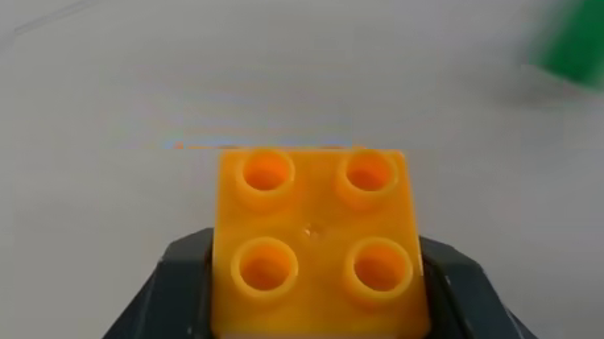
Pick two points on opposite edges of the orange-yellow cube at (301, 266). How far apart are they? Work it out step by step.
Real span ≈ 3.2 cm
Opposite edges: (212, 266), (422, 266)
Span in pixels = 422 - 212 = 210 px
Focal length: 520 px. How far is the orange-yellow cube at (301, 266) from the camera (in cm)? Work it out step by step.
Depth = focal length × real span / span in pixels = 520 × 3.2 / 210 = 7.9 cm
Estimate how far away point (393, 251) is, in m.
0.08
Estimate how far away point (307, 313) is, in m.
0.08
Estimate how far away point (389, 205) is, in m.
0.09
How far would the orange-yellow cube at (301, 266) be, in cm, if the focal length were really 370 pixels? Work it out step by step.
Depth = focal length × real span / span in pixels = 370 × 3.2 / 210 = 5.6 cm
